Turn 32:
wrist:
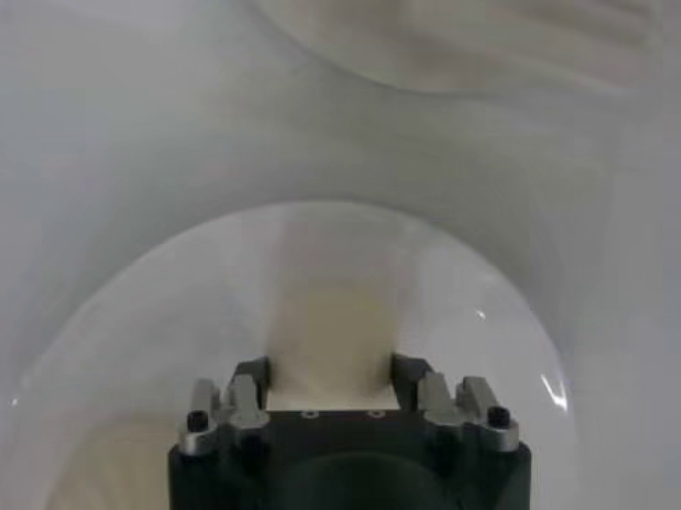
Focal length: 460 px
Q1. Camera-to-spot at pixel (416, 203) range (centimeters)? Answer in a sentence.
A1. The distance from the camera to the spot at pixel (416, 203) is 26.7 cm.

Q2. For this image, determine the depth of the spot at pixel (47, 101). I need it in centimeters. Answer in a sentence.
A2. Judging by eye, the spot at pixel (47, 101) is 21.1 cm from the camera.

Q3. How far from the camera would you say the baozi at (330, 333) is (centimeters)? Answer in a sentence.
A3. From the lens, the baozi at (330, 333) is about 23.7 cm away.

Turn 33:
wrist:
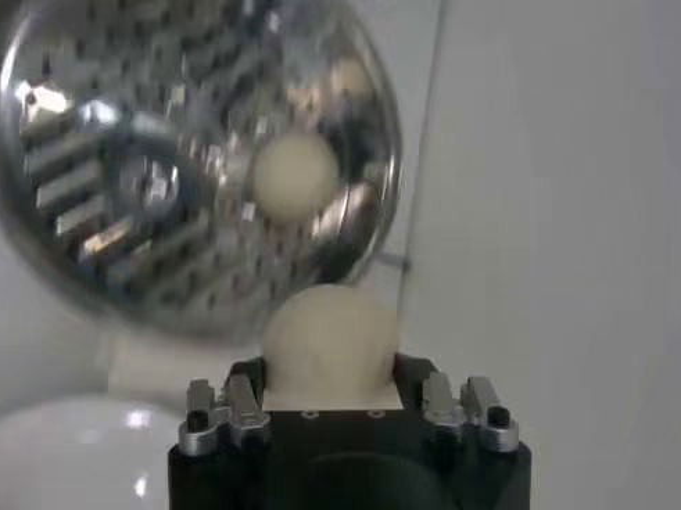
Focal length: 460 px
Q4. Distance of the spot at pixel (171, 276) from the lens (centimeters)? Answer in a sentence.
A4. The range from the camera to the spot at pixel (171, 276) is 34.0 cm.

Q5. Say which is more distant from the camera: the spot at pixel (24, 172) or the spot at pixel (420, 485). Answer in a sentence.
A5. In this photo, of the spot at pixel (24, 172) and the spot at pixel (420, 485), the more distant one is the spot at pixel (24, 172).

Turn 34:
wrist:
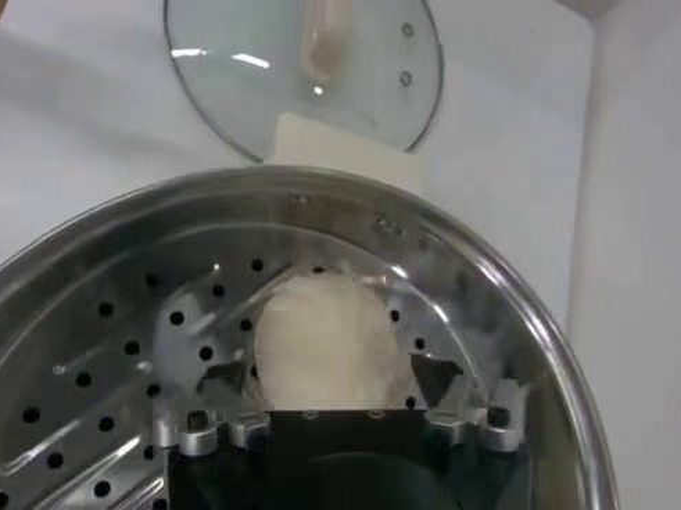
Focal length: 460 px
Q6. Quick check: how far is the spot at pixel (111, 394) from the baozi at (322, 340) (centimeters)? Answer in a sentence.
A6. The distance from the spot at pixel (111, 394) to the baozi at (322, 340) is 10.8 cm.

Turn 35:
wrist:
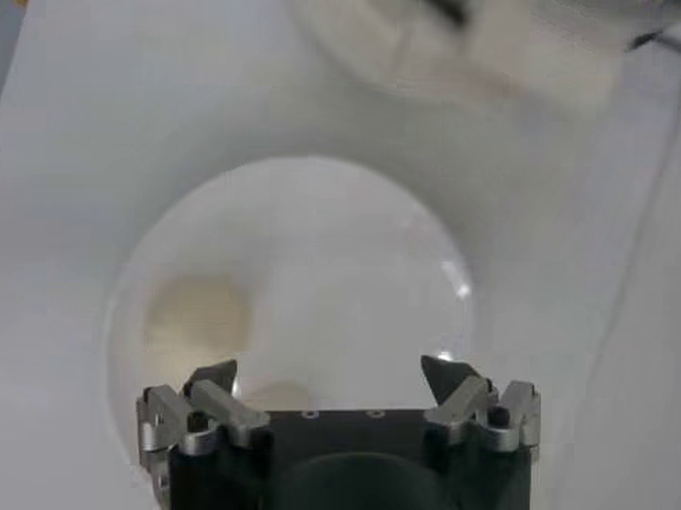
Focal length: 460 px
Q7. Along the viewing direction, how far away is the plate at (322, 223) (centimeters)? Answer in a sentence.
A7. The distance from the camera to the plate at (322, 223) is 37.6 cm.

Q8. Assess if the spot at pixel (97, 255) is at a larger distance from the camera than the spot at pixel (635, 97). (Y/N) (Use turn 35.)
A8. N

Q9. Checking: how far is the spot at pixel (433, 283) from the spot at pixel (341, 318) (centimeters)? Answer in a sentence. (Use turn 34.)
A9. The vector from the spot at pixel (433, 283) to the spot at pixel (341, 318) has a length of 5.5 cm.

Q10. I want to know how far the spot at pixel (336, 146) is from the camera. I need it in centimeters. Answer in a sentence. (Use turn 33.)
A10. The range from the camera to the spot at pixel (336, 146) is 40.2 cm.

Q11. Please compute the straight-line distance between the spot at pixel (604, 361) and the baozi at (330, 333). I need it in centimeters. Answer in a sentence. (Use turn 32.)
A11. The 3D distance between the spot at pixel (604, 361) and the baozi at (330, 333) comes to 19.3 cm.

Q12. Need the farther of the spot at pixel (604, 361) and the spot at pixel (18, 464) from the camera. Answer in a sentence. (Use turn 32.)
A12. Comparing the spot at pixel (604, 361) with the spot at pixel (18, 464), the object at greater depth is the spot at pixel (604, 361).

